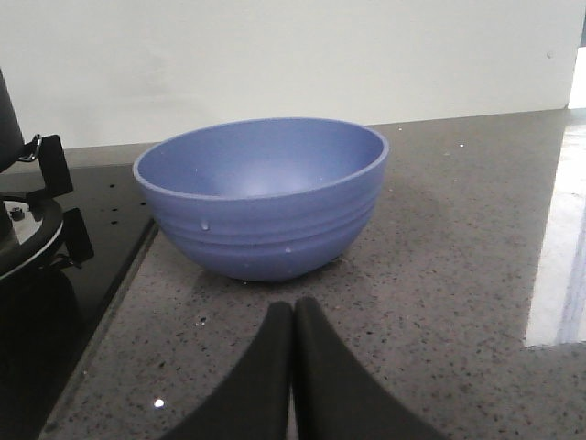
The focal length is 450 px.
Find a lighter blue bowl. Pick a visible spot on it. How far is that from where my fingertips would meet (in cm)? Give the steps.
Where the fingertips would meet: pixel (299, 332), depth ≈ 11.7 cm
Lighter blue bowl: pixel (263, 199), depth ≈ 20.1 cm
Forward = object depth − fingertip depth = 20.1 − 11.7 = 8.4 cm
Right of the fingertips ≈ -1.6 cm
Down from the fingertips ≈ -3.7 cm
Distance = √(forward² + right² + down²) = √(8.4² + (-1.6)² + (-3.7)²) = 9.3 cm
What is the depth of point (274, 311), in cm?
10.6
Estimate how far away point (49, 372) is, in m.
0.207
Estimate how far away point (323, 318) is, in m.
0.100
